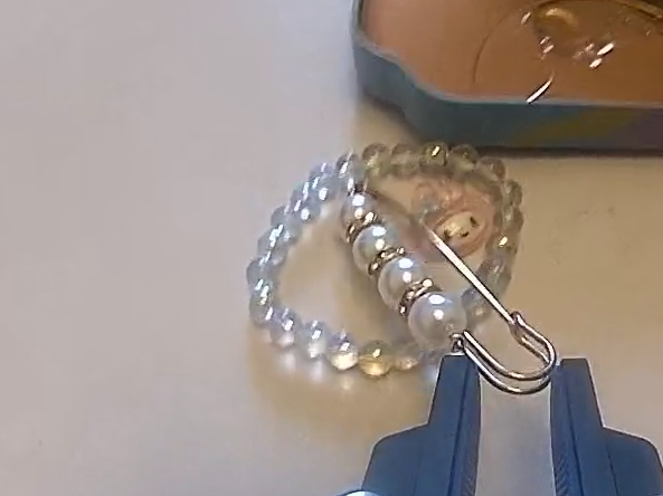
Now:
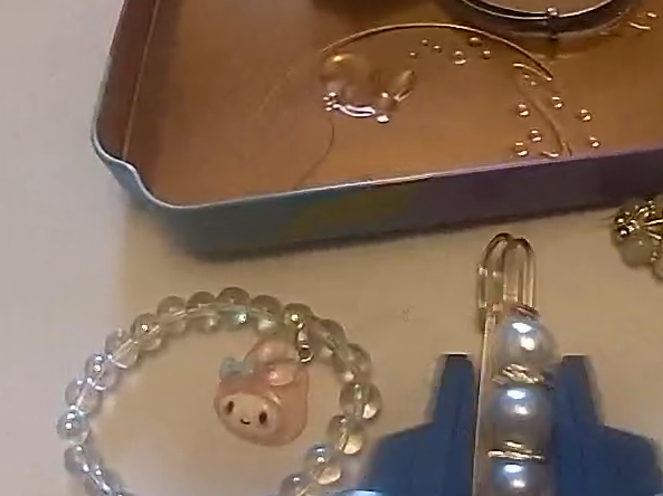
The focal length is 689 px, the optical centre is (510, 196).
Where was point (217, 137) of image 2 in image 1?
[445, 56]
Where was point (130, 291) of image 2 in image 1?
[364, 169]
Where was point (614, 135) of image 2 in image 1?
out of view
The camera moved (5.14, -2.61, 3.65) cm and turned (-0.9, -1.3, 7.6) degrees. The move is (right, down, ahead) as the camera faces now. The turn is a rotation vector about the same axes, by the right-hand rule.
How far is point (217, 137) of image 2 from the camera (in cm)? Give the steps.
In image 1: (445, 56)
Lens distortion: too large to triangulate
Depth by eye ≈ 15.6 cm
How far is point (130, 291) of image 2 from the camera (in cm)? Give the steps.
In image 1: (364, 169)
Lens distortion: too large to triangulate
Depth by eye ≈ 13.7 cm
